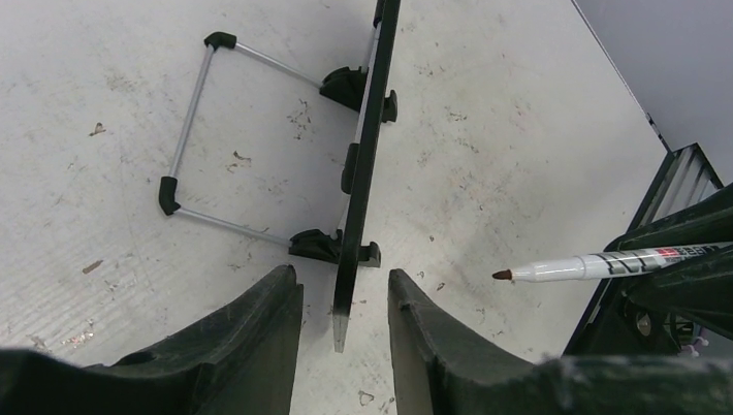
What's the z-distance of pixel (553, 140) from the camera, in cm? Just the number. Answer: 55.8
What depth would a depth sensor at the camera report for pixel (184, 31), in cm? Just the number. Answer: 34.5
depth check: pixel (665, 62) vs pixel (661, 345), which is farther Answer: pixel (665, 62)
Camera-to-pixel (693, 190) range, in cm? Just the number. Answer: 71.6
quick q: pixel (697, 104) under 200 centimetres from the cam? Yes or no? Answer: yes
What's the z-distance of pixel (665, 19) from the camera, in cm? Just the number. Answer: 68.5
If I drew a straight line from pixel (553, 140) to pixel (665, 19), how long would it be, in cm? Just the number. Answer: 32.2
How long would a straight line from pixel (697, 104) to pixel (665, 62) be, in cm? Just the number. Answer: 8.5
